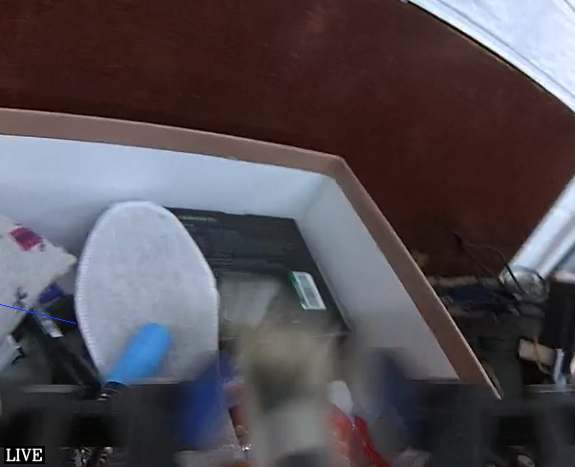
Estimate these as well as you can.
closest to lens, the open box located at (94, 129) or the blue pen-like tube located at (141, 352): the blue pen-like tube
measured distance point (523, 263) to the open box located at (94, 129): 67.8 centimetres
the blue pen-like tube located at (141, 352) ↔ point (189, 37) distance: 16.2 centimetres
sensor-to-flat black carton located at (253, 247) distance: 30.0 centimetres
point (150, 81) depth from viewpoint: 24.6 centimetres
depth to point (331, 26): 26.6 centimetres
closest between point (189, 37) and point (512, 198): point (189, 37)
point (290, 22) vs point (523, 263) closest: point (290, 22)
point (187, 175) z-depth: 28.5 centimetres
